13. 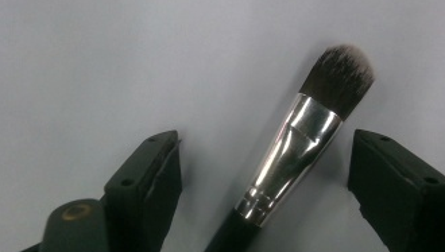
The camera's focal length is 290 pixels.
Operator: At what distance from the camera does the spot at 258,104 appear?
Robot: 10.8 centimetres
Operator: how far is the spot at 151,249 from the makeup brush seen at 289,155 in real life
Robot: 5.2 centimetres
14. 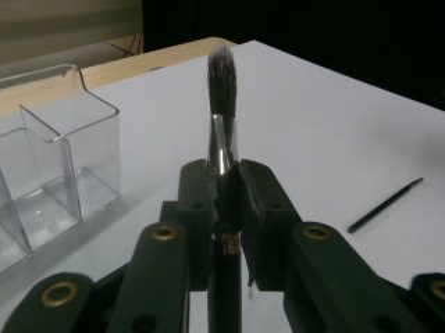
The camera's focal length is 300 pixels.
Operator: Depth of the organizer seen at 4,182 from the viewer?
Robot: 15.5 centimetres
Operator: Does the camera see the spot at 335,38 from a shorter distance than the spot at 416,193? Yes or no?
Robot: no
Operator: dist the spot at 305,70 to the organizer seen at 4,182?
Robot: 53.2 centimetres
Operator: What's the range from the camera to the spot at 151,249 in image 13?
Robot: 6.7 centimetres
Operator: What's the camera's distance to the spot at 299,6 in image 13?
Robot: 11.0 centimetres
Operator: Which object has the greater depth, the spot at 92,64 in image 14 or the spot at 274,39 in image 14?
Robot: the spot at 92,64 in image 14
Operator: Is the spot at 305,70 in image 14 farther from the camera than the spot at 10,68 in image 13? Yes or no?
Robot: yes
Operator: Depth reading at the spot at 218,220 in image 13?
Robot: 10.6 centimetres
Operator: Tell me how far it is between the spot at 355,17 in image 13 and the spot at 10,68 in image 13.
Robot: 12.9 centimetres
